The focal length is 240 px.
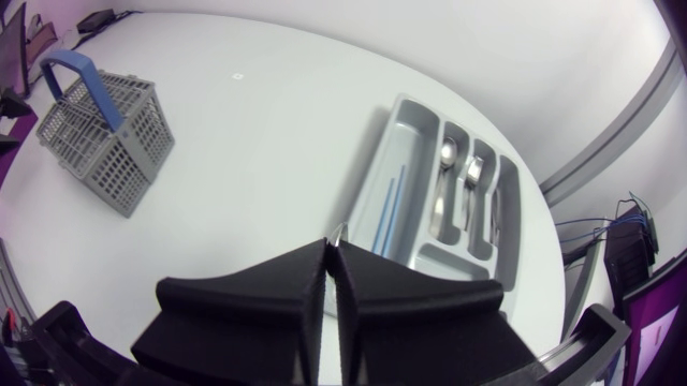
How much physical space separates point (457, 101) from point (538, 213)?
1.126 ft

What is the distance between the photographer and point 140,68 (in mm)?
393

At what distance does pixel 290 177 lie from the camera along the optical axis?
1.096 ft

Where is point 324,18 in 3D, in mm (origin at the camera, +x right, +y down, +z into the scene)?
(-23, -421, 534)

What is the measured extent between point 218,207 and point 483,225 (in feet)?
1.289

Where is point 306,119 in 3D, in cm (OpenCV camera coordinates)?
(-4.5, -10.1, 39.5)

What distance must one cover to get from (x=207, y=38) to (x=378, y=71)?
1.438ft

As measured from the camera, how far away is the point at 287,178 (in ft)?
1.090

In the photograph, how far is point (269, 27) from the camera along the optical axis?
547 millimetres

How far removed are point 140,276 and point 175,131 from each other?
0.759 feet

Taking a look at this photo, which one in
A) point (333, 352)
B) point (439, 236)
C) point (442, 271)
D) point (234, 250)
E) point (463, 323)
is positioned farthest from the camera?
point (439, 236)

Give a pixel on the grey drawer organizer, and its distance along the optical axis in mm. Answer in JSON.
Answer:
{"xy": [446, 261], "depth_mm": 289}

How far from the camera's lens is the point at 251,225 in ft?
0.947

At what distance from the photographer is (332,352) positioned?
229mm

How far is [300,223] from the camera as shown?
304mm

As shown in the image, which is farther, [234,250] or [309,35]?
[309,35]

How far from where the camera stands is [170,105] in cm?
35.6

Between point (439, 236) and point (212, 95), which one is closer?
point (439, 236)
